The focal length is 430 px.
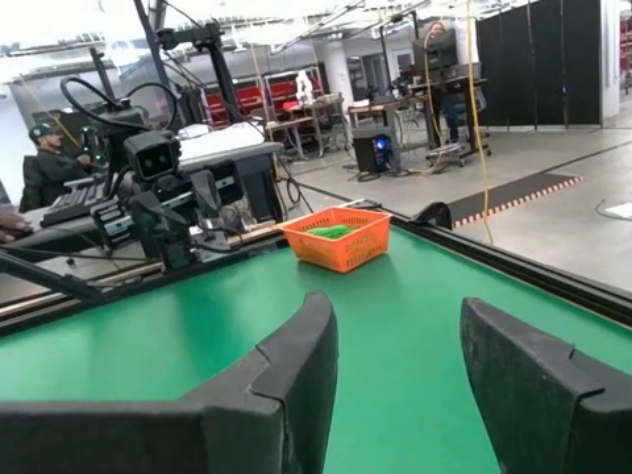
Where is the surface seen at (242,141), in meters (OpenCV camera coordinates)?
(-0.231, -0.308, 1.411)

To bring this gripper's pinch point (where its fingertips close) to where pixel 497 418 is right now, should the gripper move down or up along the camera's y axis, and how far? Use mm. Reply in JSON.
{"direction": "down", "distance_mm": 18}

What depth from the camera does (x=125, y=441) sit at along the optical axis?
36 mm

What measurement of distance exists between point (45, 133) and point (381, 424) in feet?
12.887

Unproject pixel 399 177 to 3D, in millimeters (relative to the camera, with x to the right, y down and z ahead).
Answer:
(975, -693, 4876)

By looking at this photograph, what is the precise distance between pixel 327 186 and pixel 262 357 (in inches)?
197.25

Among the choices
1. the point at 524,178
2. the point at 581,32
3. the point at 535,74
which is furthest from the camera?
the point at 535,74

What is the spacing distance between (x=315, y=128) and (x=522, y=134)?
2826mm

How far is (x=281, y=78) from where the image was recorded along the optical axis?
552.7cm

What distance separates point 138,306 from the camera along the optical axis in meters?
0.654

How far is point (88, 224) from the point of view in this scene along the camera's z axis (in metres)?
1.092

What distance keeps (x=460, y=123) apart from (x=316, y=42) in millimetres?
2126

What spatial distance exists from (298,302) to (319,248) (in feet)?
0.347

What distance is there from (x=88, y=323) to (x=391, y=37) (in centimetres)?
577.2

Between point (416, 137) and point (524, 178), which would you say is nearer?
point (524, 178)

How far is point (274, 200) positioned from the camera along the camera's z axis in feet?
4.818

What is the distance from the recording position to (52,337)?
617 mm

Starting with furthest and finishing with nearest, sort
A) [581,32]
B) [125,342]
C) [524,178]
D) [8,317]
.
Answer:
1. [581,32]
2. [524,178]
3. [8,317]
4. [125,342]

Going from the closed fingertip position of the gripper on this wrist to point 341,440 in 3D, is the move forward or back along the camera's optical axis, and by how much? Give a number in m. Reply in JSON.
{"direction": "forward", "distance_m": 0.204}

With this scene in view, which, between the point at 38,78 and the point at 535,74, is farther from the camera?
the point at 535,74

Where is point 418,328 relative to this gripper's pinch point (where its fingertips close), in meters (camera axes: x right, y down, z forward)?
(0.083, 0.075, 0.321)

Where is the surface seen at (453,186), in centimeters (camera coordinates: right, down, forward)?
(134.6, -49.5, 405.4)

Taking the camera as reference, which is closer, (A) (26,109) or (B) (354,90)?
(A) (26,109)

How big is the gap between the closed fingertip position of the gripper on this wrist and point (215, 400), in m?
0.061

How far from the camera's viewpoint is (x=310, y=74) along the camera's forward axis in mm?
5619

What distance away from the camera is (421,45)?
4.397m

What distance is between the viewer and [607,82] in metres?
4.846
